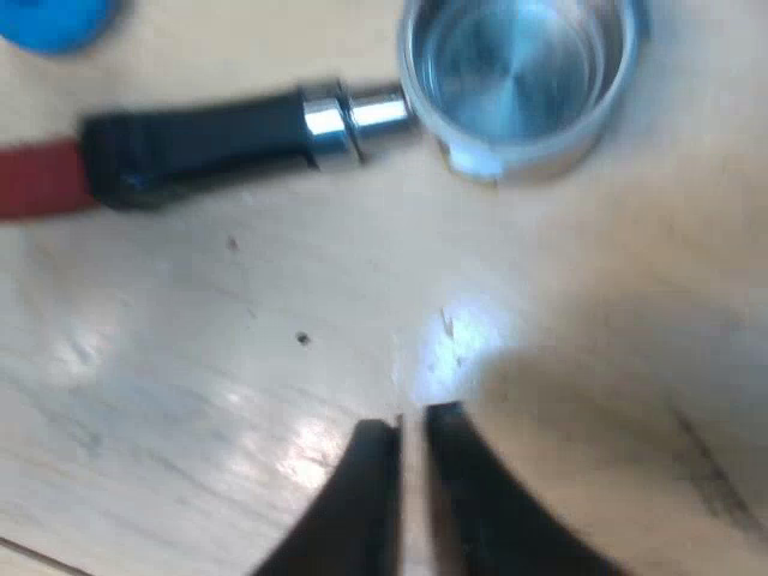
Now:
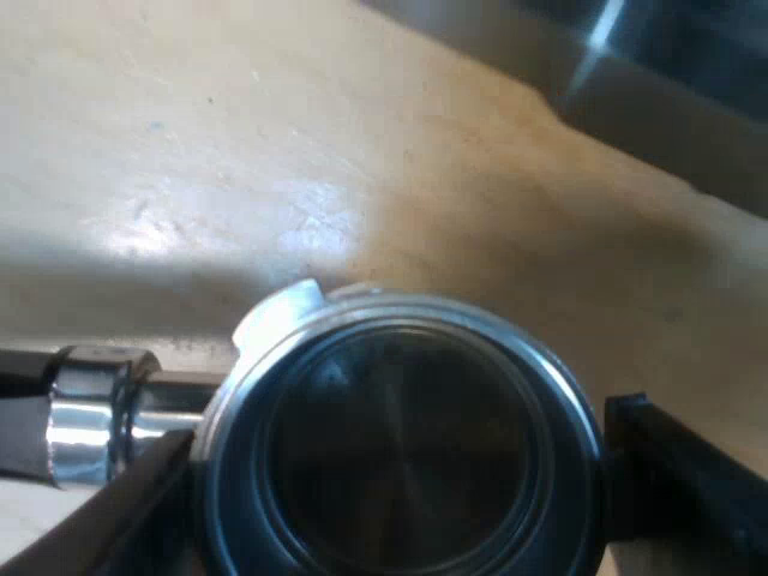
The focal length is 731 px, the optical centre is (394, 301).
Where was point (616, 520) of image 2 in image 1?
out of view
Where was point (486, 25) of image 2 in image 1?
out of view
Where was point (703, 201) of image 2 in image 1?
out of view
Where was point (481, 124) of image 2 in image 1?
out of view
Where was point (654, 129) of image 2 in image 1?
out of view
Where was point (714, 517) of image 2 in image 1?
on the gripper
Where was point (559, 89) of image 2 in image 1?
out of view
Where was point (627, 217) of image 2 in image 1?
out of view
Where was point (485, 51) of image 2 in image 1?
out of view
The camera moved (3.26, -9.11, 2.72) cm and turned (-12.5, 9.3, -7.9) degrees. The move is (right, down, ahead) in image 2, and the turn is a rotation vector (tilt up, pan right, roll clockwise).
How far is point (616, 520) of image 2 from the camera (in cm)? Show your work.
Same point in image 1: out of view, so can't triangulate
Estimated depth ≈ 11.1 cm
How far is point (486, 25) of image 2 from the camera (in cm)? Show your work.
Same point in image 1: out of view, so can't triangulate
Estimated depth ≈ 17.5 cm
